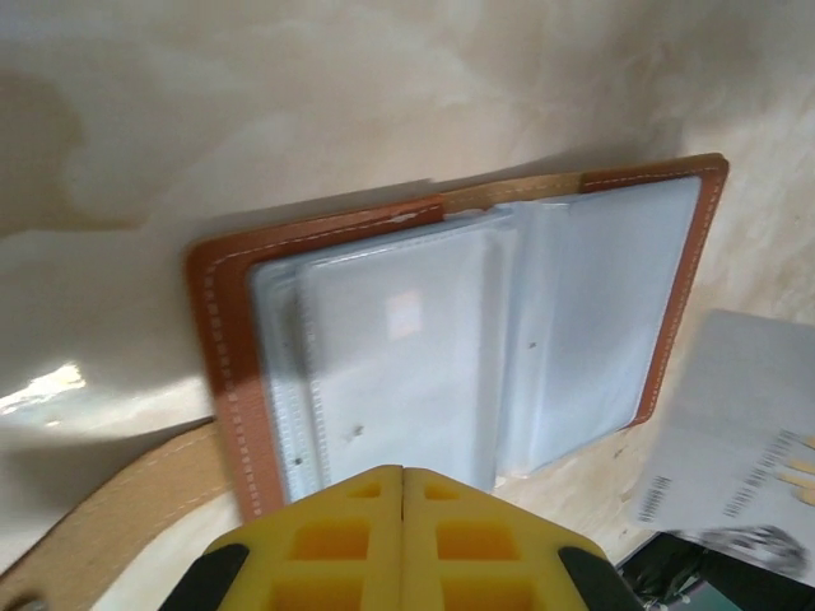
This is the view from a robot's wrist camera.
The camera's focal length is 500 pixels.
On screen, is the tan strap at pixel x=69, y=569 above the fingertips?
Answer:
no
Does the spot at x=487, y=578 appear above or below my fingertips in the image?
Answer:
below
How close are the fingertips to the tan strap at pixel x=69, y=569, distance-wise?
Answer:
6.1 cm
